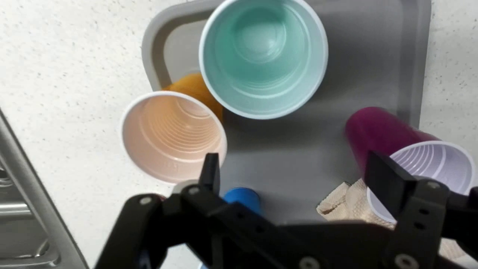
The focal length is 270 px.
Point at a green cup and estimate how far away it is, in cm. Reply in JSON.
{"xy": [264, 46], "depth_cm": 30.3}
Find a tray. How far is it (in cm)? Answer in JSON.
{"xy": [289, 158], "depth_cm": 37.0}
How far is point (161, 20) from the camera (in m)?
0.294
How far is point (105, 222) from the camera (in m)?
0.453
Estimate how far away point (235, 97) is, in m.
0.232
